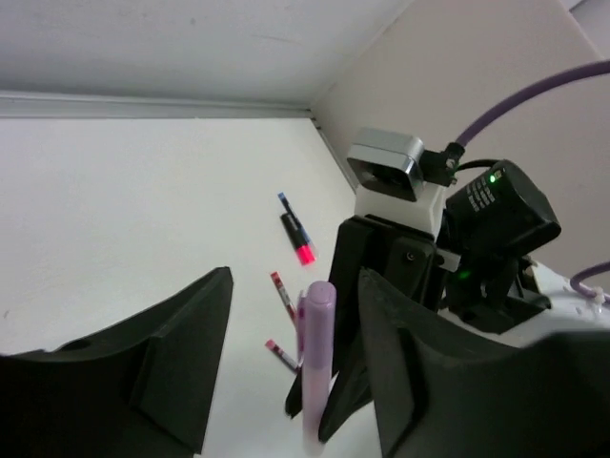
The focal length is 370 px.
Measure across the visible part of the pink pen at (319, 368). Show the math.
Real span ≈ 1.5 cm
Endpoints: (302, 367), (331, 369)
Apparent span = √((331 − 302)² + (369 − 367)²) = 29 px
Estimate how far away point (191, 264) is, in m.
0.533
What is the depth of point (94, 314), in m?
0.418
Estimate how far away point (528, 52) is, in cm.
74.9
